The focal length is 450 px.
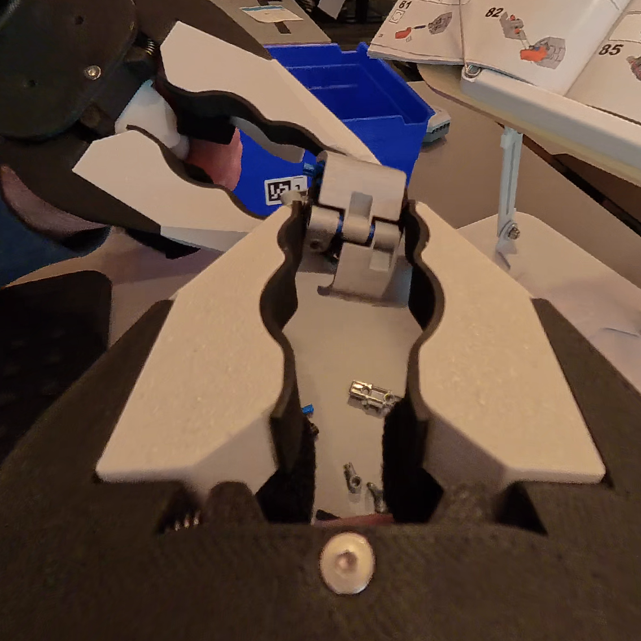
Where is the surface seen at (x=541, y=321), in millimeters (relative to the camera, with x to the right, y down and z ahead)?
(43, -1, 86)

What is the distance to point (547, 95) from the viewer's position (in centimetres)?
23.5

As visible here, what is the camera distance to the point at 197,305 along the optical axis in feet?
0.30

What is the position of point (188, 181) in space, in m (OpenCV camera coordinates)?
(-0.046, -0.052, 0.160)

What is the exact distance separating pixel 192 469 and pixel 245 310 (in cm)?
3.3

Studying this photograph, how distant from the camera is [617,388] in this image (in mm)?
74

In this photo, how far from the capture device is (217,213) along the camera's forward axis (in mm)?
158

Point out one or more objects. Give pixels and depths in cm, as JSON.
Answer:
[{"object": "grey brick assembly", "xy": [359, 223], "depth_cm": 13.4}]

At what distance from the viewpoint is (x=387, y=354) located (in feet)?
1.12

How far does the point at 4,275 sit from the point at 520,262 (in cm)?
38.7

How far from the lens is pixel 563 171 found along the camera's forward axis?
1.736ft

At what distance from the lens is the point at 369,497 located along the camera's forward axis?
0.913 feet

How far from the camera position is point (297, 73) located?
52.2 centimetres

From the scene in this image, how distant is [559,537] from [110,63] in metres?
0.19

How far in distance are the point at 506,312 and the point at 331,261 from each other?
0.07 meters
